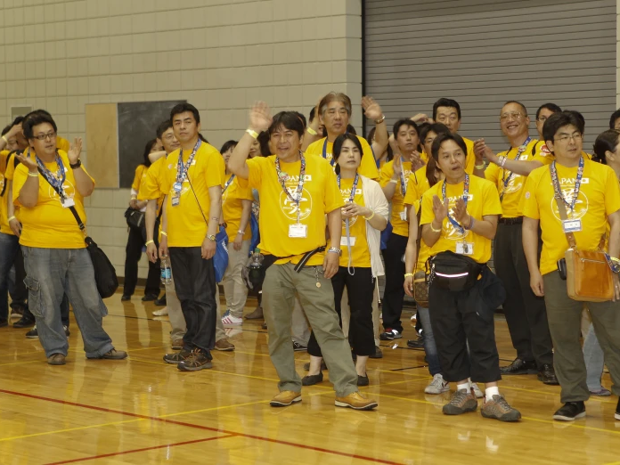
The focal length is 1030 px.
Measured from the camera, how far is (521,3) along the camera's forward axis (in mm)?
9942

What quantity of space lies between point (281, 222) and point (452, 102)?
2.50 metres

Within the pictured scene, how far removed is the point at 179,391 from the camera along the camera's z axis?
266 inches

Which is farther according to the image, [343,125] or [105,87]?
[105,87]

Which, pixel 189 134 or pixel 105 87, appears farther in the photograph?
pixel 105 87

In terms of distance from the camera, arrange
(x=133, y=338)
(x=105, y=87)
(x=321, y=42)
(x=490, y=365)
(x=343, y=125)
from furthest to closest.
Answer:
(x=105, y=87), (x=321, y=42), (x=133, y=338), (x=343, y=125), (x=490, y=365)

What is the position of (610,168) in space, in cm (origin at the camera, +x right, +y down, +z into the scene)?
(164, -35, 560)

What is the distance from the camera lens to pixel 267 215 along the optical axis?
612 centimetres

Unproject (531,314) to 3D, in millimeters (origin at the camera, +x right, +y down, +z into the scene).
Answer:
(1498, 558, 6945)

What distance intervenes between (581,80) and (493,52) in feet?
3.29

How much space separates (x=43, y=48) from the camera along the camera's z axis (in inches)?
542

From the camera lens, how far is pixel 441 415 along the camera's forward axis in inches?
234

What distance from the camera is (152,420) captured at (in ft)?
19.4

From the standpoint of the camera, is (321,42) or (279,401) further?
(321,42)

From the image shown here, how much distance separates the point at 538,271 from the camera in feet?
18.8

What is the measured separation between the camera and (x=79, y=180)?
775cm

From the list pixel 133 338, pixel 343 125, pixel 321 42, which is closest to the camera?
pixel 343 125

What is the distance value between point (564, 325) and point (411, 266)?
105 cm

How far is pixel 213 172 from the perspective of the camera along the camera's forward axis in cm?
741

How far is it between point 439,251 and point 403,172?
2.59 metres

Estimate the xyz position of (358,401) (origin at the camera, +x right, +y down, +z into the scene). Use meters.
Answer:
(0.28, 0.99, 6.00)

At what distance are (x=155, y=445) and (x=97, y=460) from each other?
1.18ft

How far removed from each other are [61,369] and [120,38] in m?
6.24
